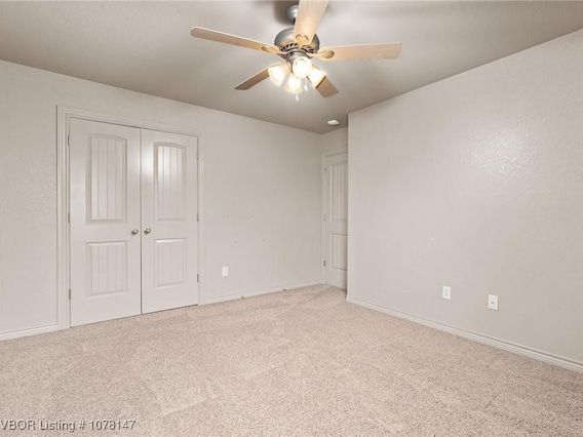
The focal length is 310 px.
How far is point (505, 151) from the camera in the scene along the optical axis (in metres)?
2.41

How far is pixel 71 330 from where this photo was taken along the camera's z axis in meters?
2.91

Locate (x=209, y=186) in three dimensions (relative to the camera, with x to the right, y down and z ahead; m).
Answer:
(-0.99, -0.39, 3.81)

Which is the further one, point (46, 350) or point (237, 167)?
point (237, 167)

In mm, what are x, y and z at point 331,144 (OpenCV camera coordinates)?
(611, -1136, 4690)

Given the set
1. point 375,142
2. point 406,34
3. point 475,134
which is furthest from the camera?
point 375,142

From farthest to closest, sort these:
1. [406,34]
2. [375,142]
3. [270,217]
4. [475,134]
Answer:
[270,217] → [375,142] → [475,134] → [406,34]

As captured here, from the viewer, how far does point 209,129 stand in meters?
3.81

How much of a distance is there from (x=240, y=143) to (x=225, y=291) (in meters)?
1.92

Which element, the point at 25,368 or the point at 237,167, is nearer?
the point at 25,368

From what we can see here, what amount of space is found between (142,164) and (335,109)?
2.25m

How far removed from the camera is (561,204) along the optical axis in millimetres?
2119

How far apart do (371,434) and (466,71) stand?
9.37ft

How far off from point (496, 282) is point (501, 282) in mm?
39

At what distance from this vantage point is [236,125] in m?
4.02

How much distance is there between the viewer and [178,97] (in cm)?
346

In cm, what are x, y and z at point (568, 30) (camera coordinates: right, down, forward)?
(191, -130, 204)

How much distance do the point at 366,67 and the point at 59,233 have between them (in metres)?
3.14

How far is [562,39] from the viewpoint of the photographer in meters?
2.12

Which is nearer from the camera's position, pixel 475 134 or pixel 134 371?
pixel 134 371

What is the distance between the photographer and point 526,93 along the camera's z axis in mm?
2297

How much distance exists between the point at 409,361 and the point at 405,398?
50 cm

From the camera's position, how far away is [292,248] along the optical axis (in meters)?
4.54
